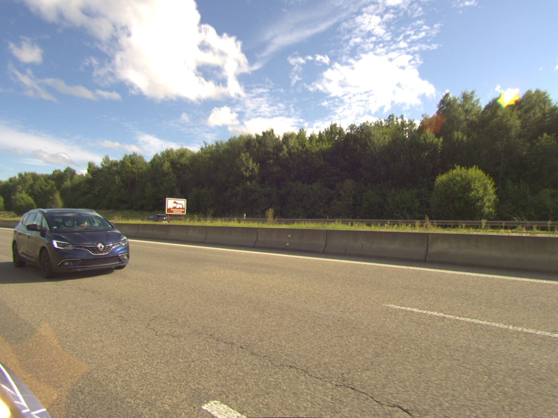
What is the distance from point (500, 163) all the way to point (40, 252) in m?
51.1

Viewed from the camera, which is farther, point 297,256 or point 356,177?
point 356,177

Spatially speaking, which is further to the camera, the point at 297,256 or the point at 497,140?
the point at 497,140

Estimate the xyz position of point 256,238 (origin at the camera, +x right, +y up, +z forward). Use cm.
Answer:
(-93, -120, 1453)

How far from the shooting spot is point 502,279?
7163mm

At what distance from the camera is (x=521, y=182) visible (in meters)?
44.3

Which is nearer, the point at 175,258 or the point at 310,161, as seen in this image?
the point at 175,258

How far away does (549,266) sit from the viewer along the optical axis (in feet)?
25.7

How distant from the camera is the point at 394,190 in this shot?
157 ft

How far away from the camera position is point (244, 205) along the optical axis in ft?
206

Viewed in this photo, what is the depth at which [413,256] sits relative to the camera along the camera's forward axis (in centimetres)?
995

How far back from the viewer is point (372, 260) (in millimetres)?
10244

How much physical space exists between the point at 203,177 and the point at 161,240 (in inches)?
2322

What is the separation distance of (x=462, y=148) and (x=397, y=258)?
41.7 meters

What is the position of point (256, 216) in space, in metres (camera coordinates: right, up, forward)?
(-3.83, -1.20, 60.31)

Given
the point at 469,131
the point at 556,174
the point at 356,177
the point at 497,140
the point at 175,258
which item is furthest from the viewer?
the point at 356,177

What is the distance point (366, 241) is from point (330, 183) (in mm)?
46289

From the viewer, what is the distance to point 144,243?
1813cm

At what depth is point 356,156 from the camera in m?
55.7

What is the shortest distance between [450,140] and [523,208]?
1575 cm

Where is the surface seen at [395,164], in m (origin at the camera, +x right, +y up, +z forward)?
(16.96, 6.33, 50.03)

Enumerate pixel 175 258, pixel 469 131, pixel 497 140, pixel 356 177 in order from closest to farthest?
pixel 175 258
pixel 497 140
pixel 469 131
pixel 356 177

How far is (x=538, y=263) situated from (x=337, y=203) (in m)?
42.3
